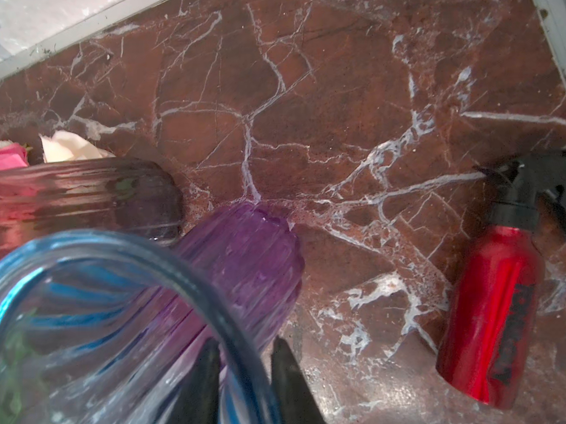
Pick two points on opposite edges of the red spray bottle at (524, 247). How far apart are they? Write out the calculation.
Actual size ~ 17.7 cm
Opposite edges: (489, 404), (546, 152)
Apparent size = sqrt((546 - 489)**2 + (404 - 152)**2) = 258 px
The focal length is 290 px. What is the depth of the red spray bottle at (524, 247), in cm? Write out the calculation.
Distance from the camera = focal length * actual size / apparent size = 290 * 17.7 / 258 = 19.9 cm
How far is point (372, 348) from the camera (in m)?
0.261
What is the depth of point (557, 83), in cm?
23.6
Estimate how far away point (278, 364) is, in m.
0.079
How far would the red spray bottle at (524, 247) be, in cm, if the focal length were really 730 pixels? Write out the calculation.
Distance from the camera = focal length * actual size / apparent size = 730 * 17.7 / 258 = 50.1 cm
